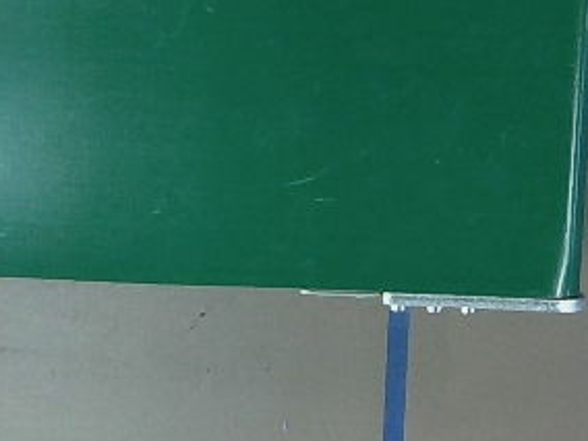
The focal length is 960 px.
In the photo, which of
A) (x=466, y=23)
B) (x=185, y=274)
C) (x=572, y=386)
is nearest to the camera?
(x=466, y=23)

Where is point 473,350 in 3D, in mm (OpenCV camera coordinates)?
(85, 62, 454)

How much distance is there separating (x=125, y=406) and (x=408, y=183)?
0.613 feet

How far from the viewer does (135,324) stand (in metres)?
0.463

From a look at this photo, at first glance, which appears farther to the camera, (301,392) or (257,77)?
(301,392)

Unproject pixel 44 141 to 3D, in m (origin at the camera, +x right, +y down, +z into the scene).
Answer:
(-0.097, -0.031, 0.383)

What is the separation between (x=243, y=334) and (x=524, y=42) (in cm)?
19.3

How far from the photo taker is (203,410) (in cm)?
46.9

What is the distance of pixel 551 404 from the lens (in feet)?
1.497

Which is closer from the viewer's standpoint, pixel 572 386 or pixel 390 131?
pixel 390 131

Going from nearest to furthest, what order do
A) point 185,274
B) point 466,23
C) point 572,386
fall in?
point 466,23
point 185,274
point 572,386

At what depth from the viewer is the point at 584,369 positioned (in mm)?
452

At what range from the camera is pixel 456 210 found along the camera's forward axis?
1.234 ft

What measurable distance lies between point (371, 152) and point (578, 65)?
88 mm

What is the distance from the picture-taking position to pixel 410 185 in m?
0.376

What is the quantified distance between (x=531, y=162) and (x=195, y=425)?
20.9 cm

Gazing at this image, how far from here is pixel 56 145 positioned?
1.258 ft

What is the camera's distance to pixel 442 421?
0.461 meters

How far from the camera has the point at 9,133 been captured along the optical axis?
1.259 ft

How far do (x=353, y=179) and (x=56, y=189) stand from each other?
0.116 meters

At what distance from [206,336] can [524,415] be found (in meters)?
0.156

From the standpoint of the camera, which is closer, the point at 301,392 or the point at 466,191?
the point at 466,191

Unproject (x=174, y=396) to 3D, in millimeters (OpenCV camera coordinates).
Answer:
(-55, 83, 468)
